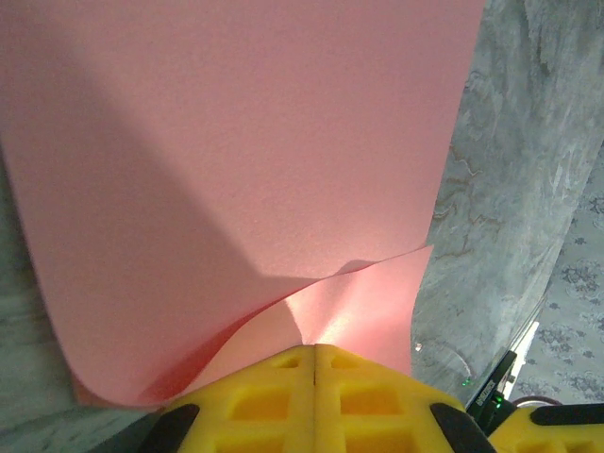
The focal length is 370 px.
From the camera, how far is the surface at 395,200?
Approximately 4.0 inches

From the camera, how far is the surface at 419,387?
Approximately 2.7 inches

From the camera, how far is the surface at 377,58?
Approximately 3.0 inches

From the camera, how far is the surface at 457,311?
Approximately 7.6 inches

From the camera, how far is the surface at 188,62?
Approximately 1.9 inches

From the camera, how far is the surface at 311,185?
Approximately 2.9 inches

